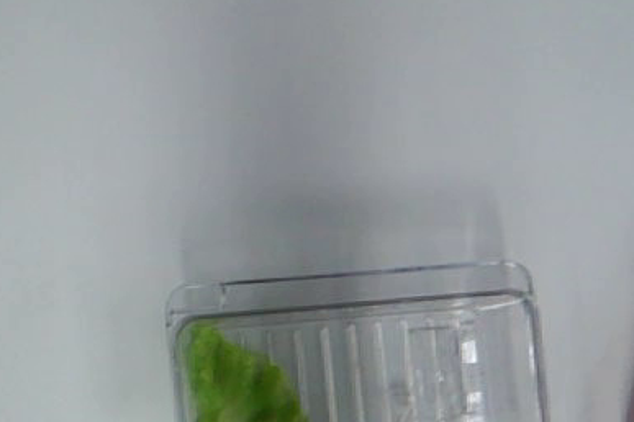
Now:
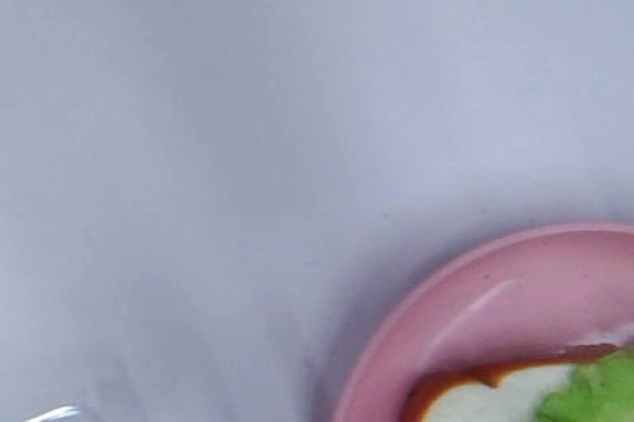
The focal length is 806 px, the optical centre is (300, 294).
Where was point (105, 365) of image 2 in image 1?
[495, 247]
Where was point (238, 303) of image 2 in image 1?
[613, 226]
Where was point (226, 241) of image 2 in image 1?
[619, 172]
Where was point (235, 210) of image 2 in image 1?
[632, 148]
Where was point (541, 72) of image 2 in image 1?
out of view
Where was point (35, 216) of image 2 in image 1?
[474, 110]
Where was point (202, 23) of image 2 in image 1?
out of view
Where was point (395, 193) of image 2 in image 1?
out of view
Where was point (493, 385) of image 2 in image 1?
out of view
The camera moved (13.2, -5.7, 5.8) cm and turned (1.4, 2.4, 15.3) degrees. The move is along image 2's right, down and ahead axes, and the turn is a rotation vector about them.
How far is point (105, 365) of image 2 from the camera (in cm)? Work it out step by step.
In image 1: (495, 247)
Lens distortion: small
With the camera's turn undone = (495, 247) rotated by (-1.4, -2.4, -15.3) degrees = (443, 222)
Disparity in x = 443 - 105 = 338 px
Pixels from centre = 443 - 300 = 143 px
Depth = (focal length * move right - pixels from centre * move ahead) / disparity = (806 * 13.2 - 143 * 5.8) / 338 = (10639.2 - 829.4) / 338 = 9809.8 / 338 = 29.0 cm
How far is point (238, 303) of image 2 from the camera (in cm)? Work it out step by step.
In image 1: (613, 226)
Lens distortion: small
With the camera's turn undone = (613, 226) rotated by (-1.4, -2.4, -15.3) degrees = (549, 172)
Disparity in x = 549 - 238 = 311 px
Pixels from centre = 549 - 300 = 249 px
Depth = (focal length * move right - pixels from centre * move ahead) / disparity = (806 * 13.2 - 249 * 5.8) / 311 = (10639.2 - 1444.2) / 311 = 9195 / 311 = 29.6 cm
